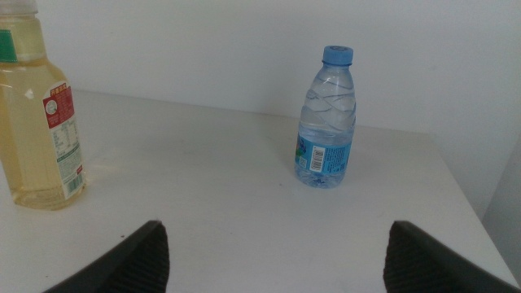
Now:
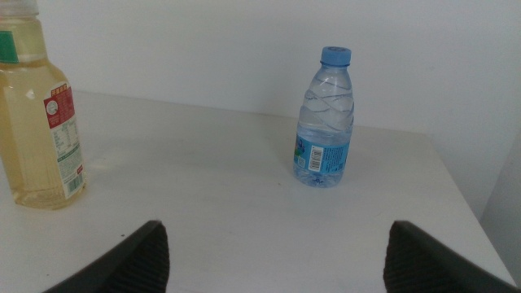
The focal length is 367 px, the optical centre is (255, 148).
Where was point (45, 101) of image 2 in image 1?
[44, 100]
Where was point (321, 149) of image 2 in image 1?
[323, 149]
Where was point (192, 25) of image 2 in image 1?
[193, 24]
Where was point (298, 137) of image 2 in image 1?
[299, 137]
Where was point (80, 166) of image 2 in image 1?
[80, 166]
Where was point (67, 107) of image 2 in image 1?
[66, 106]
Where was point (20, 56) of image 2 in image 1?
[19, 55]
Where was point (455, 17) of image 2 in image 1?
[458, 16]
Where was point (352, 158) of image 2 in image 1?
[354, 158]
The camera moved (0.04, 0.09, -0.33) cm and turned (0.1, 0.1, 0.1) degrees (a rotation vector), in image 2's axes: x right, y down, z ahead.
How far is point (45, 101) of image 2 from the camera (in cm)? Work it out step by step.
Same point in image 1: (44, 100)
Lens distortion: small
With the camera's turn undone = (44, 100) rotated by (-0.1, -0.1, -0.1) degrees = (43, 101)
Parallax in x = 43 - 45 = -2 px, too small to triangulate
Depth by eye ≈ 33.2 cm
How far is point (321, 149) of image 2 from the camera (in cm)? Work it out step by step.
Same point in image 1: (323, 149)
Lens distortion: small
With the camera's turn undone = (323, 149) rotated by (-0.1, -0.1, -0.1) degrees = (322, 150)
Parallax in x = 322 - 321 = 1 px, too small to triangulate
Depth by eye ≈ 43.4 cm
